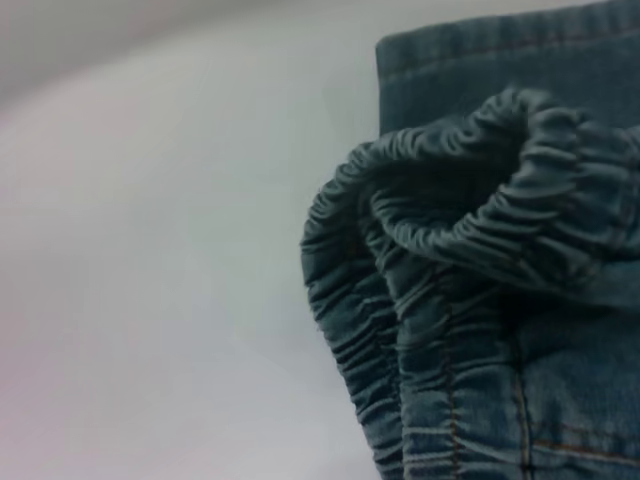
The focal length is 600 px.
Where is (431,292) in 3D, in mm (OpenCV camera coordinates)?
(36, 17, 206)

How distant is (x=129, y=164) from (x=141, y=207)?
2.0 cm

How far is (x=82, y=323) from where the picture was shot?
0.794 feet

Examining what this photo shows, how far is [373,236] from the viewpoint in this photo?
205 millimetres

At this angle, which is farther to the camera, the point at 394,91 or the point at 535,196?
the point at 394,91

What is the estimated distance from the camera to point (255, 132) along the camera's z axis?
0.259 m

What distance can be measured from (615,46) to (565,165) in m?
0.131

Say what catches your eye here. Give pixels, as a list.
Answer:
- puckered waist (450,260)

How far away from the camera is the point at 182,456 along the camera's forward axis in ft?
0.761

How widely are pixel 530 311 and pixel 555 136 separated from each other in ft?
0.258

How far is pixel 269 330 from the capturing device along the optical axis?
242mm

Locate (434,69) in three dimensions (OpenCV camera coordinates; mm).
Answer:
(44, -69, 245)

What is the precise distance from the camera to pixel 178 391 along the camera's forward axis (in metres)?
0.237

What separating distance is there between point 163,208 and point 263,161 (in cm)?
4.6

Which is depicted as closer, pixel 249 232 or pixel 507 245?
pixel 507 245

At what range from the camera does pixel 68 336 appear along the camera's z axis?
9.49 inches

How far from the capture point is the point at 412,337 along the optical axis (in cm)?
20.7
